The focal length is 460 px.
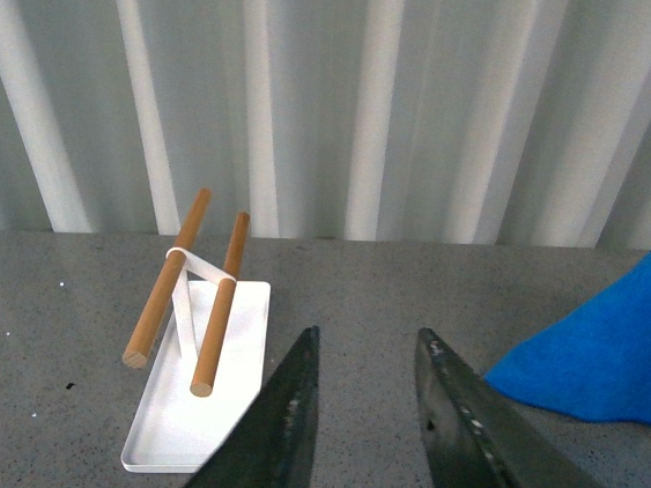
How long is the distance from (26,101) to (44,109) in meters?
0.021

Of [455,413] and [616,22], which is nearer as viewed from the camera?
[455,413]

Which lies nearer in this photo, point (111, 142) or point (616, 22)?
point (616, 22)

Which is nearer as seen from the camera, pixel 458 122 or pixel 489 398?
pixel 489 398

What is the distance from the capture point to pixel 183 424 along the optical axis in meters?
0.402

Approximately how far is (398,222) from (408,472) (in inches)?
15.37

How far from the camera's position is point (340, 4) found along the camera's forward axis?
54.2 cm

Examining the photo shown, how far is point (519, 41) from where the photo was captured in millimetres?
541

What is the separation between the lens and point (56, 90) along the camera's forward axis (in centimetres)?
57.5

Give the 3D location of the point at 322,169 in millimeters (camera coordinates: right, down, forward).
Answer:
(-5, -106, 661)

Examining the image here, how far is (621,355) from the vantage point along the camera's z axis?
379mm

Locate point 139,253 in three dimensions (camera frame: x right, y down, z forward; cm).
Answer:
(-26.0, 1.4, 64.0)

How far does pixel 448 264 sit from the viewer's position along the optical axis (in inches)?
25.95

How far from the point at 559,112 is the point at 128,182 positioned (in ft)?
2.020

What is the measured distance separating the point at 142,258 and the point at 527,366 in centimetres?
49.1

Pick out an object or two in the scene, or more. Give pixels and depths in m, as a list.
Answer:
- desktop (44,347): 0.475 m

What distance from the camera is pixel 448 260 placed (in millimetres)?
666

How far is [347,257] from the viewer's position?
2.167ft
